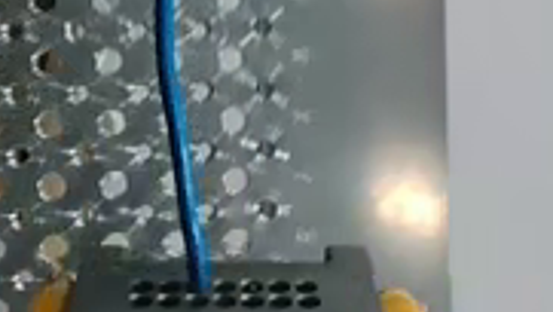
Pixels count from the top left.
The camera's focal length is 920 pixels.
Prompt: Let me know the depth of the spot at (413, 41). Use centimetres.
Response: 30.9 cm

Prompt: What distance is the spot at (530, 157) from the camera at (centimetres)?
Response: 32.2 cm

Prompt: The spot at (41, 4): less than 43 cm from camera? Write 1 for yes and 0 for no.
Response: 1

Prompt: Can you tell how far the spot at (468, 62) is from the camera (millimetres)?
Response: 316 mm

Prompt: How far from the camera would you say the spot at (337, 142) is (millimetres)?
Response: 305 mm

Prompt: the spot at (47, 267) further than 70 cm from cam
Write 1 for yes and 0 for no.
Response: 0

